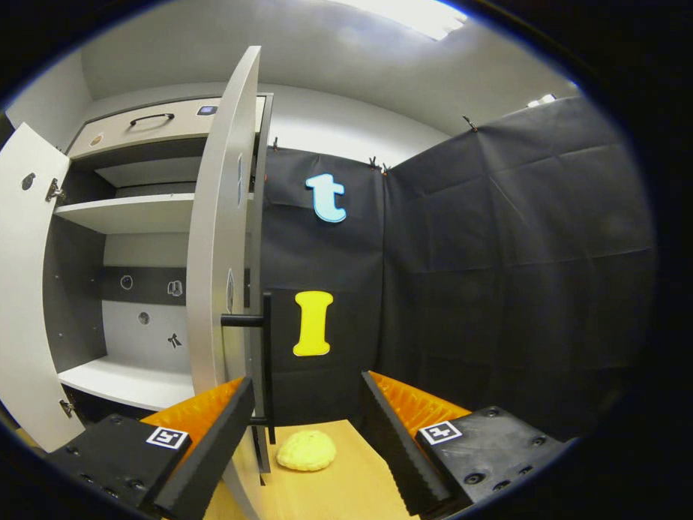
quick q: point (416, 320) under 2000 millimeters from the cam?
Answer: yes
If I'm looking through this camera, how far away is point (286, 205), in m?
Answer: Looks like 1.170 meters.
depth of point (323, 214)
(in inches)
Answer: 48.2 inches or so.
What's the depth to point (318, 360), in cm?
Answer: It's roughly 108.9 centimeters from the lens.
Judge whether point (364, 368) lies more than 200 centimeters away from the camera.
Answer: no
